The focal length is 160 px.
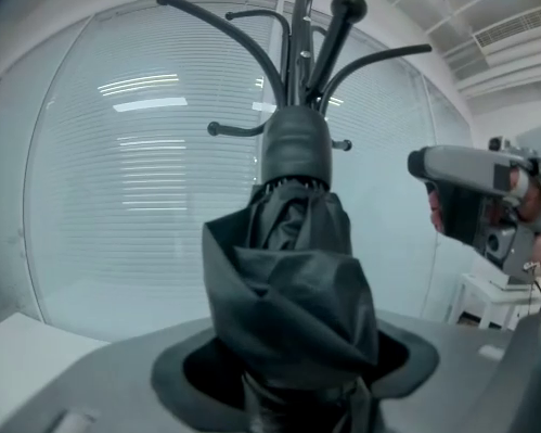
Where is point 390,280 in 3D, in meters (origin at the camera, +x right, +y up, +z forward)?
(0.715, -0.376, 0.777)

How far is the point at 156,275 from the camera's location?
0.546m

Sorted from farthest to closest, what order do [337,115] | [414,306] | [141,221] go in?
[414,306] → [337,115] → [141,221]

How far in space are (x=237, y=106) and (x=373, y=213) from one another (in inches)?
30.84

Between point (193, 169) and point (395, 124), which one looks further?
point (395, 124)

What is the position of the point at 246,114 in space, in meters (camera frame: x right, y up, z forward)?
(-0.098, 0.397, 0.592)

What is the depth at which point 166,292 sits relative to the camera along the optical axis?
1.806 feet

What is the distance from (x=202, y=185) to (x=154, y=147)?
24.2 cm

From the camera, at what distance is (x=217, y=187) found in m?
0.586

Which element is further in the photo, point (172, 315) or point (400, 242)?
point (400, 242)

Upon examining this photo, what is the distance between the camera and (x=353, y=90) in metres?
0.709

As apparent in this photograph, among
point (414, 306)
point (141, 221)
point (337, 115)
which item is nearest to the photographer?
point (141, 221)

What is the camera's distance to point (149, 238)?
54.2cm

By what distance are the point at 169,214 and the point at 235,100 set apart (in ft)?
1.637

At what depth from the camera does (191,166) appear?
566 millimetres

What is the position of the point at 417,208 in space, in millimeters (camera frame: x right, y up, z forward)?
(931, 68, 805)

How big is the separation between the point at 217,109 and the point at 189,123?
0.118 meters

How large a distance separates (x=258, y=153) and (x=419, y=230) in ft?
3.522

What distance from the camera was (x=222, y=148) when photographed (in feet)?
1.913

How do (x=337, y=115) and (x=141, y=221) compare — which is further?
(x=337, y=115)

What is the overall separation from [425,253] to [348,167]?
2.875ft

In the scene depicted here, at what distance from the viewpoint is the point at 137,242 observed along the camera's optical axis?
533mm

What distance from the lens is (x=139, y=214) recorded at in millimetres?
534
